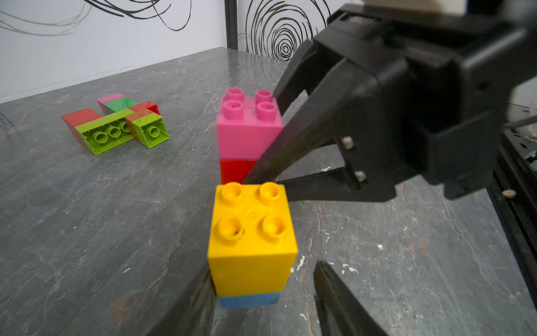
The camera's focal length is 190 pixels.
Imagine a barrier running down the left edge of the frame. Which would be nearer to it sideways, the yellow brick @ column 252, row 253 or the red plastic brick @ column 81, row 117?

The red plastic brick

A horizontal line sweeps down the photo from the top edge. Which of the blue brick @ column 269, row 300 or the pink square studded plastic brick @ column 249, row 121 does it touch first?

The pink square studded plastic brick

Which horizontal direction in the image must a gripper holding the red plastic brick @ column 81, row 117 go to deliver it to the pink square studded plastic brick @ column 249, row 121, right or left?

Right

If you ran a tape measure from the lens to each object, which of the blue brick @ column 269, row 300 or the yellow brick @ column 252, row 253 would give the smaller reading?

The yellow brick

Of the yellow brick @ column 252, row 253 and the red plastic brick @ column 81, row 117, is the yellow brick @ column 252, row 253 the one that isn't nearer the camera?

No

